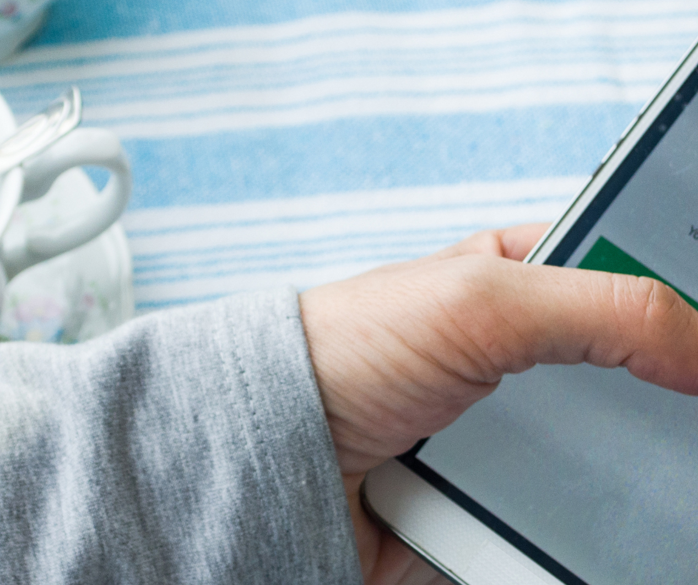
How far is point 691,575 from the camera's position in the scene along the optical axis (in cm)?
34

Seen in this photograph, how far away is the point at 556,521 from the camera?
341mm

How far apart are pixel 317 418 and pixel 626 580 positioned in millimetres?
93

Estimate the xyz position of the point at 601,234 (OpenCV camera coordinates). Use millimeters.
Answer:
(67, -15, 354)

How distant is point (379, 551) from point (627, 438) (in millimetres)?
78

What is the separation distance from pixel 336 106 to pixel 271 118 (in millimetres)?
23

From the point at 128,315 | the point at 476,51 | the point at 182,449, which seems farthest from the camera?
the point at 476,51

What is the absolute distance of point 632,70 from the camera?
18.6 inches

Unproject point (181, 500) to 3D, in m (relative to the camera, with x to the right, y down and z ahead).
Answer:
(-0.04, 0.05, 0.31)

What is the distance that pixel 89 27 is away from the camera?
19.0 inches

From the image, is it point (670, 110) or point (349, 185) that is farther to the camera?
point (349, 185)

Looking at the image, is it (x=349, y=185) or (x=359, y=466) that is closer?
(x=359, y=466)

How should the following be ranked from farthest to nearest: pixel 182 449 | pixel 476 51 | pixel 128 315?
1. pixel 476 51
2. pixel 128 315
3. pixel 182 449

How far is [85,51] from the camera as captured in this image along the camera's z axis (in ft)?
1.56

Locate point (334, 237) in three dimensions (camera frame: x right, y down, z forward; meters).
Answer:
(0.00, -0.02, 0.43)

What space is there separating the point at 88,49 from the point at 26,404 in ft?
0.67

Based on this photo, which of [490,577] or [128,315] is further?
[128,315]

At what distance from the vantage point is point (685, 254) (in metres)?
0.35

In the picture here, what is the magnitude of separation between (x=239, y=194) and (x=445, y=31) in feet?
0.33

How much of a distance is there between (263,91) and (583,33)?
0.38ft

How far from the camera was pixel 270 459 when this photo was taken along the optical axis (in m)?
0.31

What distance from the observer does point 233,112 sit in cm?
46

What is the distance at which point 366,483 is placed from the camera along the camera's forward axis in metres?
0.35
